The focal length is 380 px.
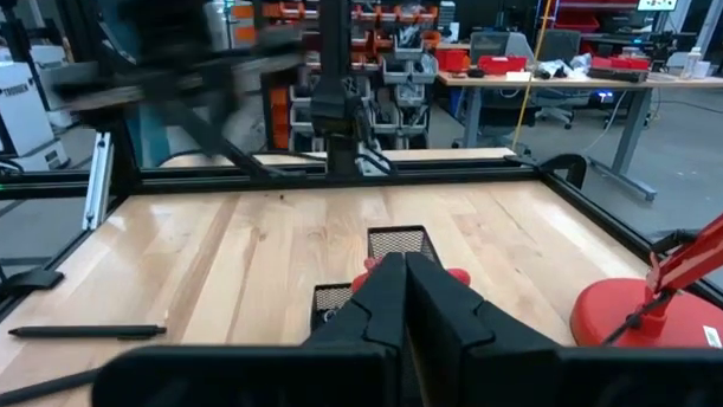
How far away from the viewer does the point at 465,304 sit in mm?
70

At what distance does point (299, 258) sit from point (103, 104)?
262mm

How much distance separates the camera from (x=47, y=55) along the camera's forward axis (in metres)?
2.966

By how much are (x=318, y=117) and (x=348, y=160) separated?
0.089 metres

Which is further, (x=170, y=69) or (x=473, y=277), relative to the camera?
(x=473, y=277)

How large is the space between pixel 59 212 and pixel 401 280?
279.0 centimetres

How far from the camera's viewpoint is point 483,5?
4079 millimetres

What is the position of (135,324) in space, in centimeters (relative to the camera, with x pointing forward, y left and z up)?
(37.4, 22.2, -11.9)

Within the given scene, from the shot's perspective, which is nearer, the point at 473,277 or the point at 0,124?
the point at 473,277

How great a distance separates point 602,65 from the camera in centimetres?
232.5

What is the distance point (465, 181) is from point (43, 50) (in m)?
3.671

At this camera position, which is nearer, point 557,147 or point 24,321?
point 24,321

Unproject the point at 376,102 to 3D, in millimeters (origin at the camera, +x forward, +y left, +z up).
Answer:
(2259, -92, 599)

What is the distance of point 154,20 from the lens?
26.3cm

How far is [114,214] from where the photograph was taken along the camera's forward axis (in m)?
0.567

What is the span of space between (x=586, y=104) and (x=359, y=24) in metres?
2.844

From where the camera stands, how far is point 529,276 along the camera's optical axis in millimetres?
445

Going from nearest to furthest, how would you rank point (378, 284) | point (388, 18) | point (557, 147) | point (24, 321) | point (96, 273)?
1. point (378, 284)
2. point (24, 321)
3. point (96, 273)
4. point (388, 18)
5. point (557, 147)

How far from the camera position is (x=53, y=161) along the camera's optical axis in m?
2.830

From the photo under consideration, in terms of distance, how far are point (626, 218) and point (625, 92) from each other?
1068 mm

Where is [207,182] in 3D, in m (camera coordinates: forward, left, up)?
(0.638, 0.257, 0.035)

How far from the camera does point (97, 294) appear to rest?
1.356 ft

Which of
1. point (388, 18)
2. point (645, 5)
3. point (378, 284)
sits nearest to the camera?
point (378, 284)
